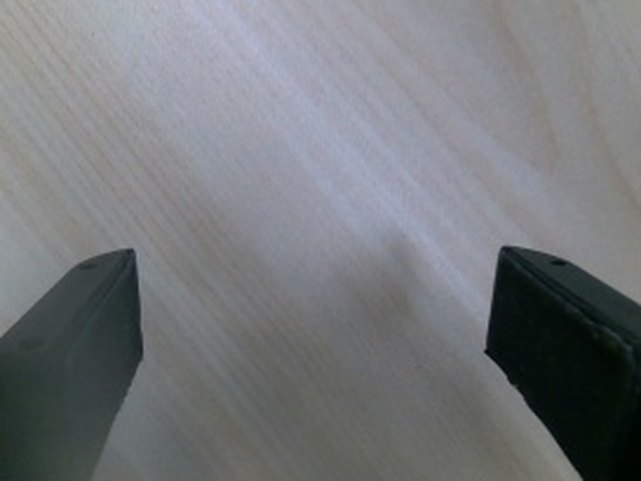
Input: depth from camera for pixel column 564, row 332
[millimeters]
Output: 80 mm
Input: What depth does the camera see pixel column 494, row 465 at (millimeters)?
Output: 140 mm
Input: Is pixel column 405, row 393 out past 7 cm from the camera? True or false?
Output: true
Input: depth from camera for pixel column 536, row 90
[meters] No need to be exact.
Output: 0.14 m
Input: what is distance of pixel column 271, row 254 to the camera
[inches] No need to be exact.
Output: 5 in
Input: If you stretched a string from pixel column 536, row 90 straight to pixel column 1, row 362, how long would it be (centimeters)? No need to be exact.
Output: 13 cm
